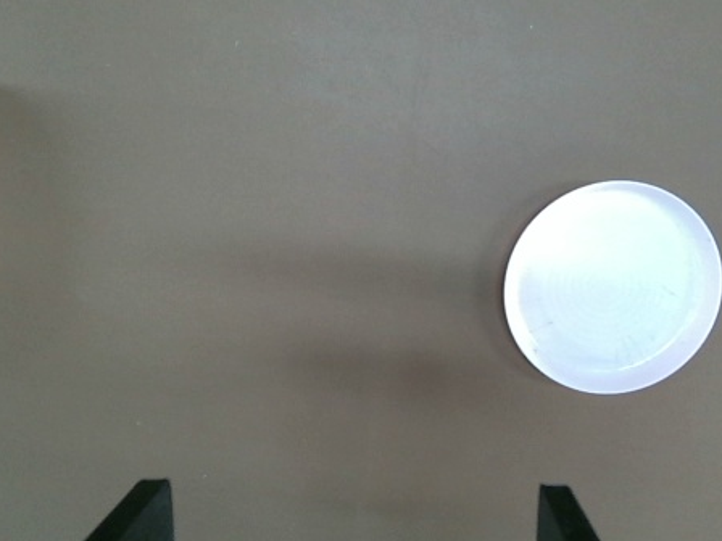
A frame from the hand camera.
[request] Would a 330 mm slot accommodate the white plate at (614, 274) widthwise? Yes or no?
[reply] yes
[request] How far does the white plate at (614, 274) lie from the point of view of this shot? Report lengths in millimetres.
[reply] 540 mm or so.
